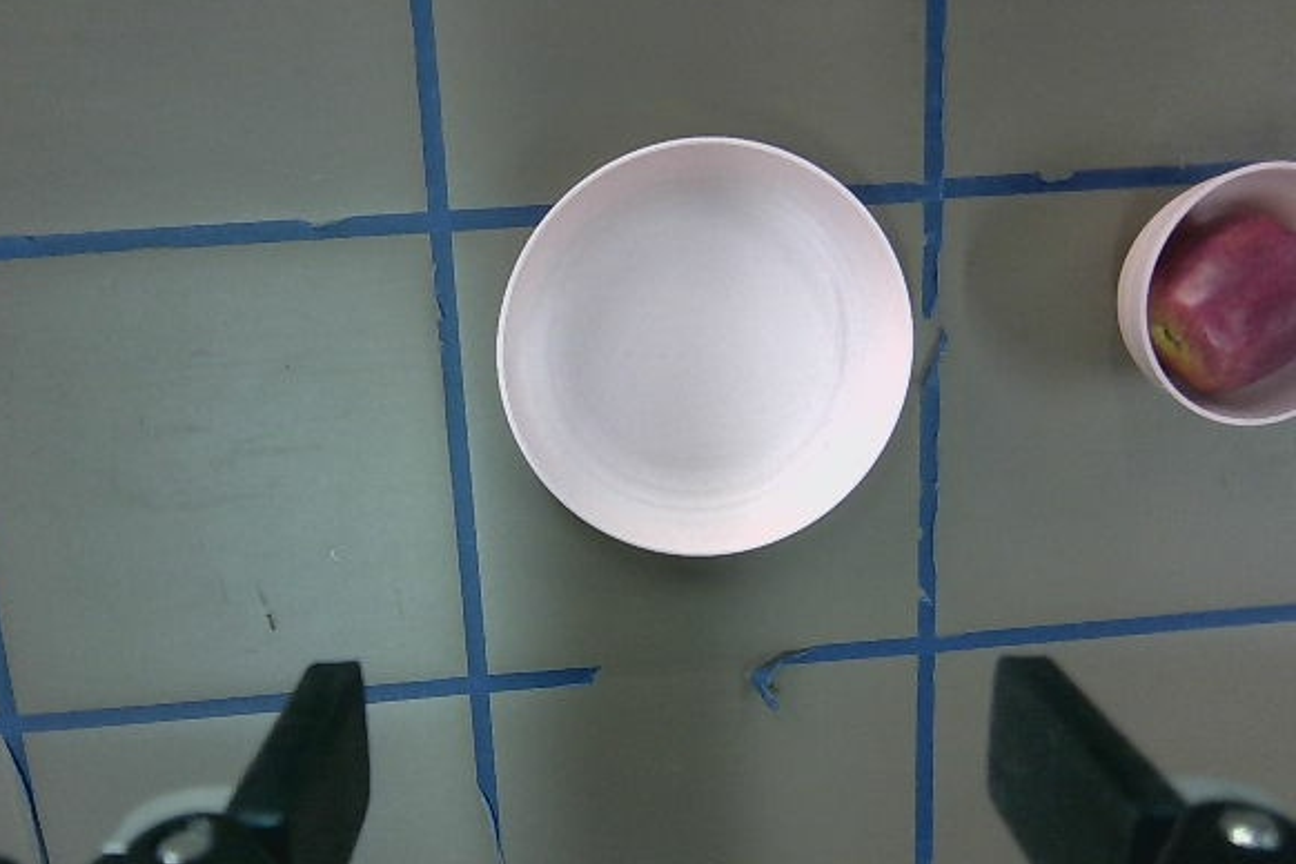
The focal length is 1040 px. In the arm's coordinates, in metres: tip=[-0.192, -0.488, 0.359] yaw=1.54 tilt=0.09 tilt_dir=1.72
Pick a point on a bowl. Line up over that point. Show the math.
Bowl: at (709, 335)
Where the gripper would land: (575, 375)
Offset right in the picture ≈ 0.065 m
Offset up in the picture ≈ 0.018 m
Picture right, in the arm's axes = (cos(yaw), sin(yaw)) = (cos(1.54), sin(1.54)) = (0.031, 1.000)
Picture up, in the arm's axes = (-sin(yaw), cos(yaw)) = (-1.000, 0.031)
Move = offset right * picture right + offset up * picture up = 0.065 * (0.031, 1.000) + 0.018 * (-1.000, 0.031) = (-0.016, 0.066) m
New position = tip + move = (-0.192, -0.488) + (-0.016, 0.066) = (-0.208, -0.422) m
Length of the move = sqrt((-0.016)^2 + 0.066^2) = 0.068 m
Lined up before the move (within 0.02 m)? 0.068 >= 0.02, so no
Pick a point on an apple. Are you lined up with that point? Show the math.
Apple: at (1223, 279)
Where the gripper would land: (575, 375)
Offset right in the picture ≈ 0.290 m
Offset up in the picture ≈ 0.044 m
Picture right, in the arm's axes = (cos(yaw), sin(yaw)) = (cos(1.54), sin(1.54)) = (0.031, 1.000)
Picture up, in the arm's axes = (-sin(yaw), cos(yaw)) = (-1.000, 0.031)
Move = offset right * picture right + offset up * picture up = 0.290 * (0.031, 1.000) + 0.044 * (-1.000, 0.031) = (-0.035, 0.291) m
New position = tip + move = (-0.192, -0.488) + (-0.035, 0.291) = (-0.227, -0.197) m
Length of the move = sqrt((-0.035)^2 + 0.291^2) = 0.293 m
Lined up (within 0.02 m)? 0.293 >= 0.02, so no
